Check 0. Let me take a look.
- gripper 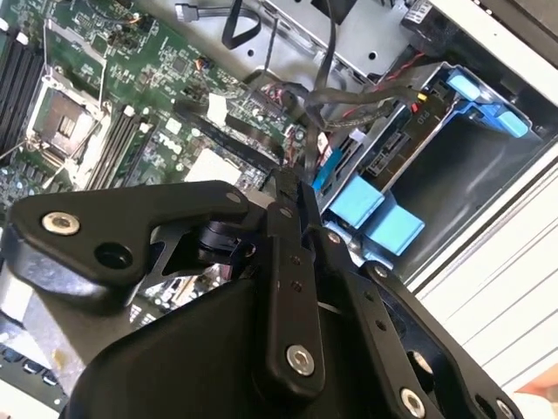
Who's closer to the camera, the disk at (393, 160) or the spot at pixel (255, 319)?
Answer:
spot at pixel (255, 319)
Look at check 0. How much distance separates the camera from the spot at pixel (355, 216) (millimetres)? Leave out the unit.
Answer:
205
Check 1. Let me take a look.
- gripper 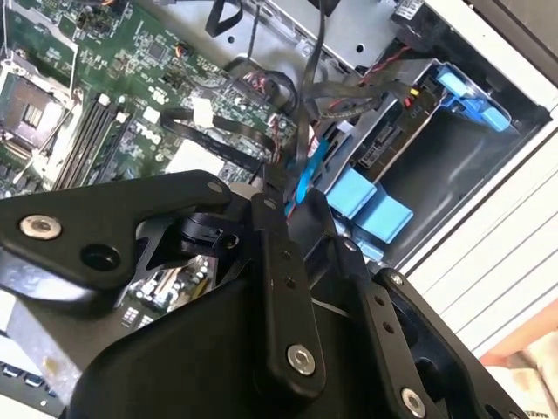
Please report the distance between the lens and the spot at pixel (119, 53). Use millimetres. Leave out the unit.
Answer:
307
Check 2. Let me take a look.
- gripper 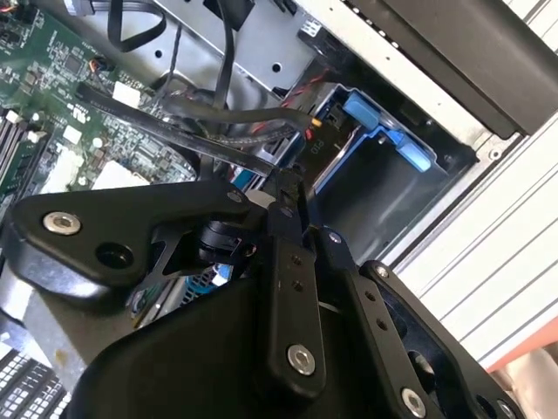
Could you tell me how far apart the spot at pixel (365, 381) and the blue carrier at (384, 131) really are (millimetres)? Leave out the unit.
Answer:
139
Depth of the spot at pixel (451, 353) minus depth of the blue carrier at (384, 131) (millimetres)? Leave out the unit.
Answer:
-91
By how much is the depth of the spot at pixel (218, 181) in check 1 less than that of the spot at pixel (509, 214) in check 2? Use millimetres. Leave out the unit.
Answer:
220
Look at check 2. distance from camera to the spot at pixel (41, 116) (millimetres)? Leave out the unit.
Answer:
286
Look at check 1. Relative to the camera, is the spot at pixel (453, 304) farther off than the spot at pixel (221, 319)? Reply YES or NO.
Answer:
YES.
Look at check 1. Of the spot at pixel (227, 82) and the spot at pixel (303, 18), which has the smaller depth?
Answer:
spot at pixel (303, 18)
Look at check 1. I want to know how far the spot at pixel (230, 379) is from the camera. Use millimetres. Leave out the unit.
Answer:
63
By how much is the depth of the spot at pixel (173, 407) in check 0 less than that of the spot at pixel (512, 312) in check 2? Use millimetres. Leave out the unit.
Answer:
321
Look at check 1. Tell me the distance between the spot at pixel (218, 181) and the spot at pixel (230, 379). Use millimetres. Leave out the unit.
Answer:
66
